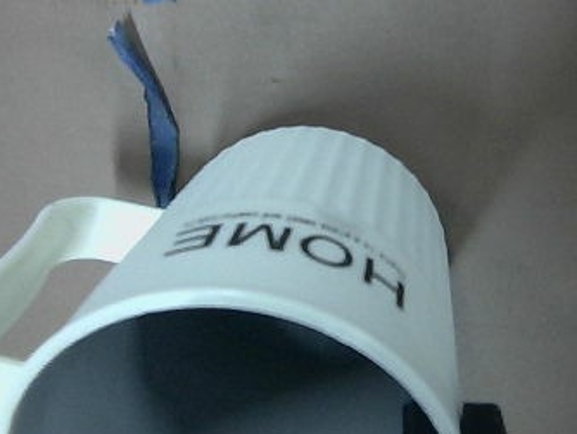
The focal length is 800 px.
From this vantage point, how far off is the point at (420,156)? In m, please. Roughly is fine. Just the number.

0.22

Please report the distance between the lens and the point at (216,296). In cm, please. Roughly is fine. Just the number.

13

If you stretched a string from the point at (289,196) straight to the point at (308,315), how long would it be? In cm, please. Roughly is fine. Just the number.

4

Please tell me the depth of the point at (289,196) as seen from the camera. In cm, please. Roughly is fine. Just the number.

16

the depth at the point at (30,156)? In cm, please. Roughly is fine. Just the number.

25

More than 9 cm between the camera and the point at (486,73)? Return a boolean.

true

